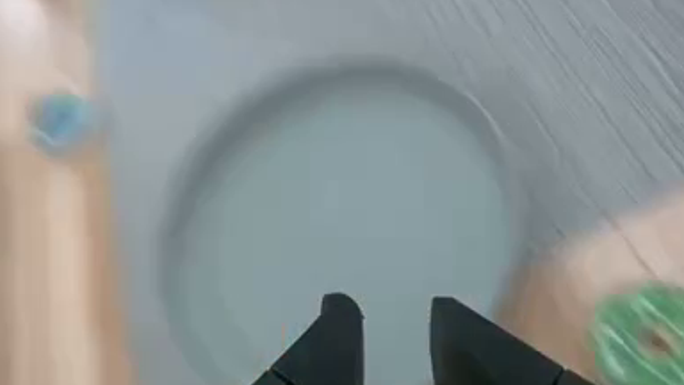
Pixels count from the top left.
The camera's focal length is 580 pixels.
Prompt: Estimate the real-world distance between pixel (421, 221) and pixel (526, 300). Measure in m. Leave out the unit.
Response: 0.06

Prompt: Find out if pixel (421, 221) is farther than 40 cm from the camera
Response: No

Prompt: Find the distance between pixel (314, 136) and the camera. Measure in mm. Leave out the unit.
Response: 338

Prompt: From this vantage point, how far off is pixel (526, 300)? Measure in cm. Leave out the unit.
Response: 26

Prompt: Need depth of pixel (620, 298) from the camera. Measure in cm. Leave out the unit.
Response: 24

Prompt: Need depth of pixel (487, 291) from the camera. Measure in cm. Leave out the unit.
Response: 26

